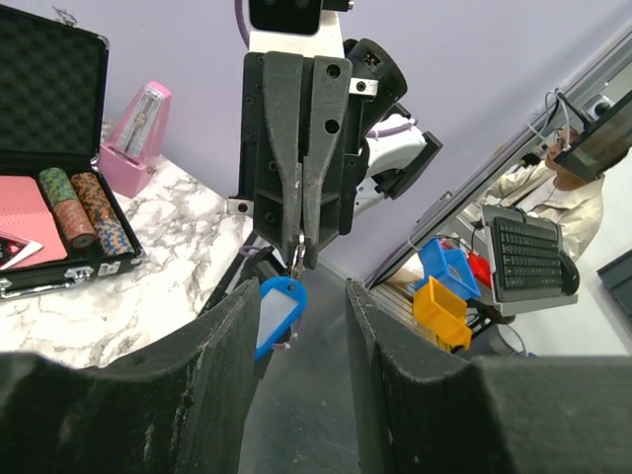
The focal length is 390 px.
- depth of the spot at column 211, row 227
- 31.8in
- Which is nearer to the camera, would you say: the spot at column 127, row 314 or the spot at column 571, row 80?
- the spot at column 127, row 314
- Compare the depth of the spot at column 339, row 94 and the spot at column 516, row 155; which is closer to the camera?
- the spot at column 339, row 94
